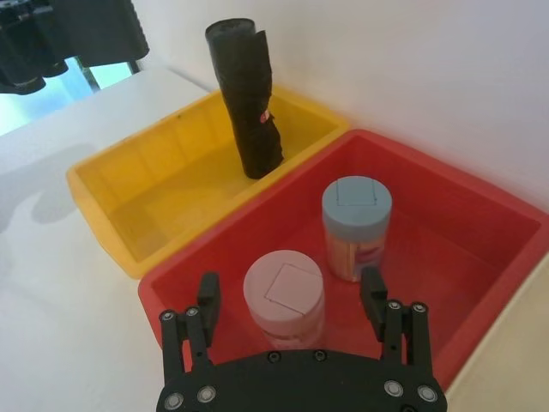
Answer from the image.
**Estimate depth: the point at 501,395. Report lengths in mm. Roughly is fine. Answer in JSON.**
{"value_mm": 223}

**camera to the pink-lidded jar at 283,294 distance pls
Report lengths in mm. Roughly is fine. Answer in JSON.**
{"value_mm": 203}

**Please report the distance between the lens and the point at 222,307. Report lengths in mm. Roughly is fine. Answer in JSON.**
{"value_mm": 291}

**What distance is there between the pink-lidded jar at 283,294 and the point at 517,373? Report lengths in mm. Roughly is fine. Answer in JSON.**
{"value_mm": 175}

**The yellow bin at 129,202 closer than 280 mm to the lens? Answer in JSON.**
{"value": false}

**What's the range from the camera to the point at 424,116? Report lengths in mm. Roughly is fine. Answer in JSON.**
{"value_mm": 290}

**How far does the camera sit from the point at 211,227? Report lengths in mm. Roughly is fine. Answer in JSON.**
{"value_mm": 263}

**Say whether the point at 517,373 is located less than 110 mm from the camera that shot this. Answer in JSON.**
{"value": false}

